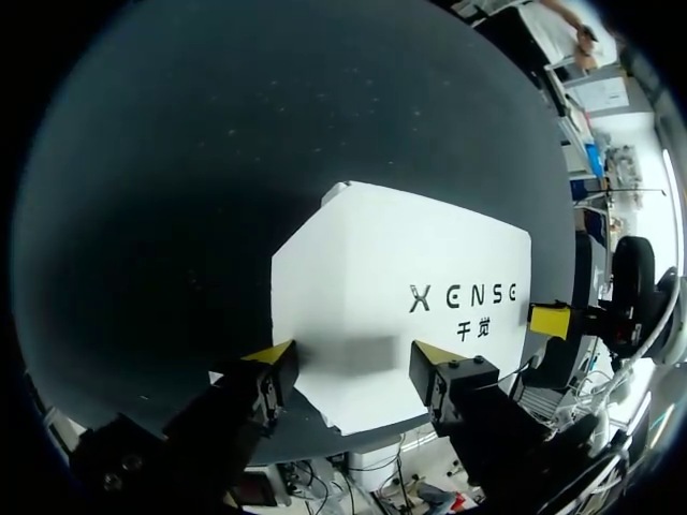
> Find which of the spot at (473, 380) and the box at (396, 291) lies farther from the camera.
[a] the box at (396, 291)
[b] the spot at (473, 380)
[a]
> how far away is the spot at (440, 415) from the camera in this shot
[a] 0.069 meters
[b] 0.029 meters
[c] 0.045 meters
[a]
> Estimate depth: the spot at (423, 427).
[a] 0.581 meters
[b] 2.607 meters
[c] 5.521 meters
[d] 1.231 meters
[d]
